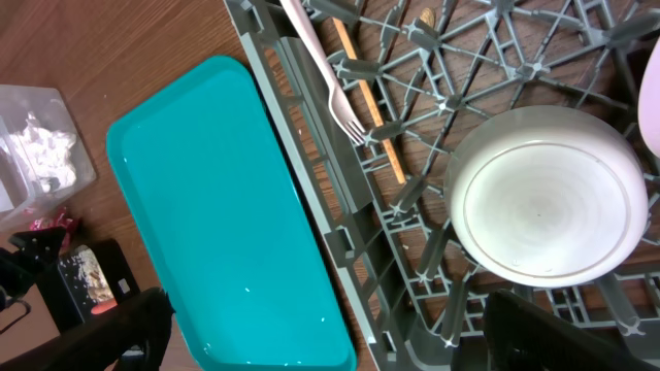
how much distance between gripper fingers and the fork at (342, 112)
I'd put it at 23.1 cm.

Relative to where the hand is now, is the small white bowl at (547, 200) left or right?
Right!

Gripper-to-thin wooden chopstick at (340, 26) alignment offset, please.
Adjust 1.0 cm to the right and 7.6 cm up.

Distance from the jaw tips to the small white bowl at (547, 200) along the approach axis?
9.6 cm forward.

Project the fingertip-to-thin wooden chopstick at (340, 26) vector onto the approach axis: how long is it?
23.6 cm in the pointing direction.

